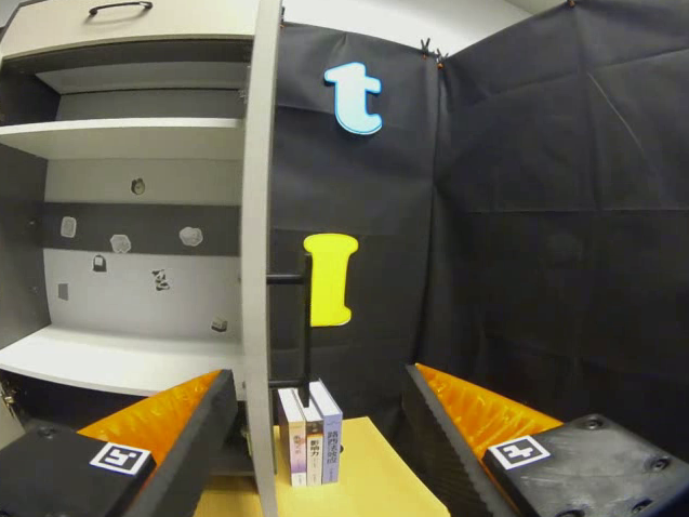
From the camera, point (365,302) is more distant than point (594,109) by 19 inches.
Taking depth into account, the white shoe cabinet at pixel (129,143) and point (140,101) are 8 inches apart.
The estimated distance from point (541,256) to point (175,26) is 35 inches.
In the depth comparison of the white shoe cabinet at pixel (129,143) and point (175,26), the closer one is point (175,26).
